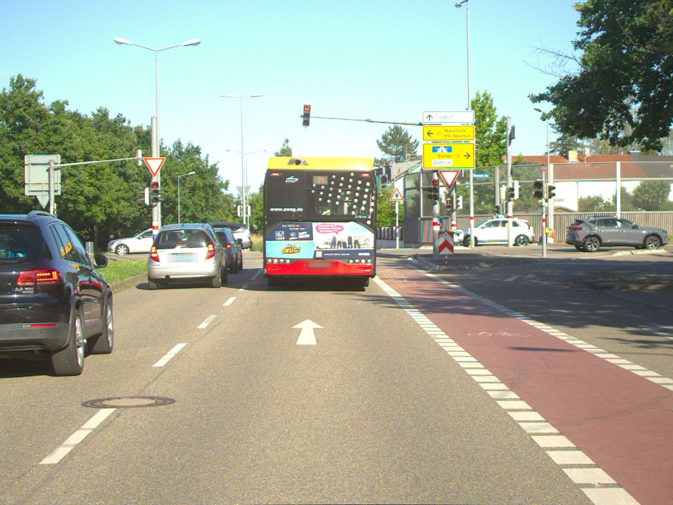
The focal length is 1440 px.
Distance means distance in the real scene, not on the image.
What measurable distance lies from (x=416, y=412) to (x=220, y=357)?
17.2ft

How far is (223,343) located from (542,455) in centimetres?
934

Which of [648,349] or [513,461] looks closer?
[513,461]

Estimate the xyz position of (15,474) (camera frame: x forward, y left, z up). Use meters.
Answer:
(9.04, 2.00, -1.37)

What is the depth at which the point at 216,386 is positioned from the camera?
13.6m

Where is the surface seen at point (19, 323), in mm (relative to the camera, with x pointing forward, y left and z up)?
(13447, 2944, -659)

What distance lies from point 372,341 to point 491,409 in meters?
6.93

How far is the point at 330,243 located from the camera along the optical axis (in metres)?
32.1

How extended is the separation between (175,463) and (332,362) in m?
6.89

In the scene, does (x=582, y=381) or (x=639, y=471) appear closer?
(x=639, y=471)

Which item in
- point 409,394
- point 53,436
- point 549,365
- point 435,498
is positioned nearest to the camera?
point 435,498

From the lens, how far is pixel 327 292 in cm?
3206

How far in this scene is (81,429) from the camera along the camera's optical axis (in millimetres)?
10872

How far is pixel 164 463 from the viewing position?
30.6 ft

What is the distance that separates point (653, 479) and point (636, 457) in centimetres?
82

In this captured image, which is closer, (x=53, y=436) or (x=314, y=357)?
(x=53, y=436)

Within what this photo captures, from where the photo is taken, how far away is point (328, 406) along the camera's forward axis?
12.2 meters

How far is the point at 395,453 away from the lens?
9778 millimetres

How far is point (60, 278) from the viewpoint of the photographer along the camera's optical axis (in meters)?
13.8

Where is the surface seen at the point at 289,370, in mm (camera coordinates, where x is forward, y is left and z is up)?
(15206, 500, -1233)

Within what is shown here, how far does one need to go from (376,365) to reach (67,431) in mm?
5612

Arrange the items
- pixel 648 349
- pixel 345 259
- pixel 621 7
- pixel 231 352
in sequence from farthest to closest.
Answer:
pixel 621 7, pixel 345 259, pixel 648 349, pixel 231 352

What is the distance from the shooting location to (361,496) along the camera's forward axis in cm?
817
